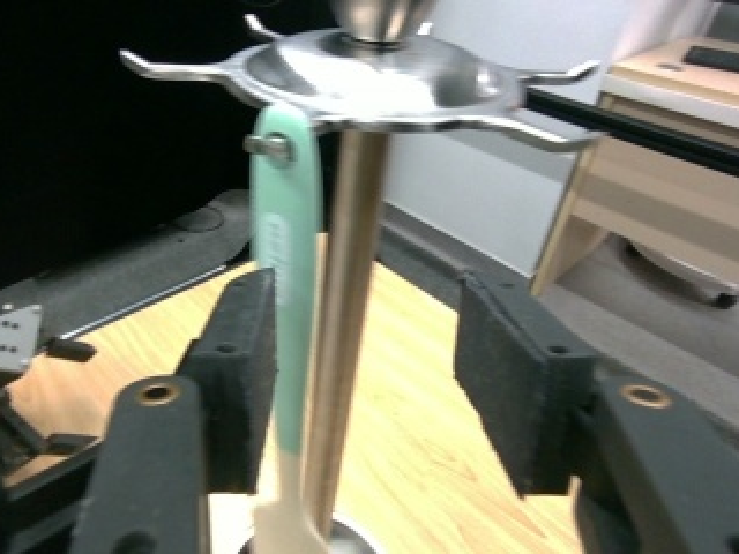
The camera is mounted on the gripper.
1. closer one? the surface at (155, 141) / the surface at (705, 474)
The surface at (705, 474)
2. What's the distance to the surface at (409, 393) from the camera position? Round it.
2 feet
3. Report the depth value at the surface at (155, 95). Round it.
5 feet
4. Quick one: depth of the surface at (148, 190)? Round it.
5 feet
